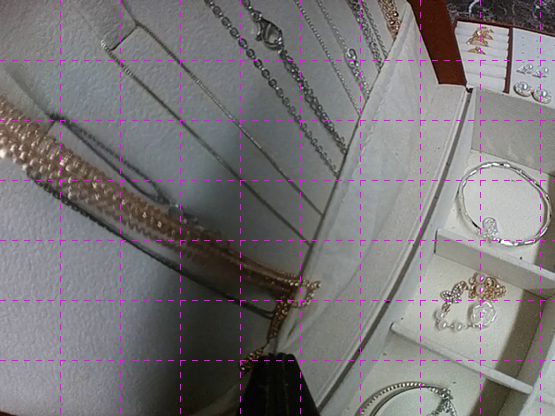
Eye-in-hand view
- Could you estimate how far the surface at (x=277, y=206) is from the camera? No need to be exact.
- 10 centimeters
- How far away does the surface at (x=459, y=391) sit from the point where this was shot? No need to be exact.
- 12 centimeters
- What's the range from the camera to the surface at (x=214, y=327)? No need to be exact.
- 9 centimeters
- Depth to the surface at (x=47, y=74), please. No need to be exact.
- 5 centimeters
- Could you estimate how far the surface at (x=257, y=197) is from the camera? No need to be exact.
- 9 centimeters
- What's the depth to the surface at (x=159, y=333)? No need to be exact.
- 8 centimeters
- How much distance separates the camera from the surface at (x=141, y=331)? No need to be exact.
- 7 centimeters
